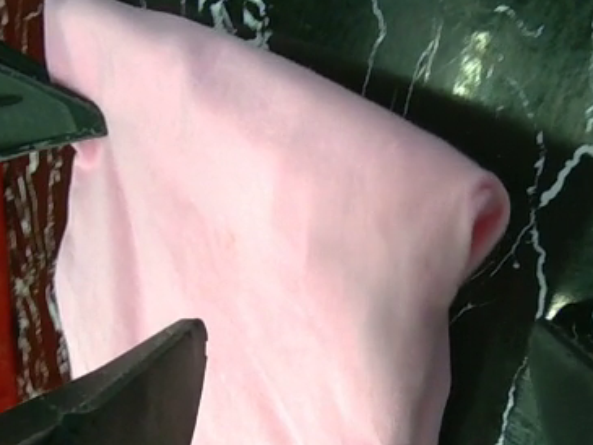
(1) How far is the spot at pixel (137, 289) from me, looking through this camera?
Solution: 28.4 cm
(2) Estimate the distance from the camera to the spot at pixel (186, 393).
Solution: 13.8 cm
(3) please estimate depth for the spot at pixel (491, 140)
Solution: 14.8 cm
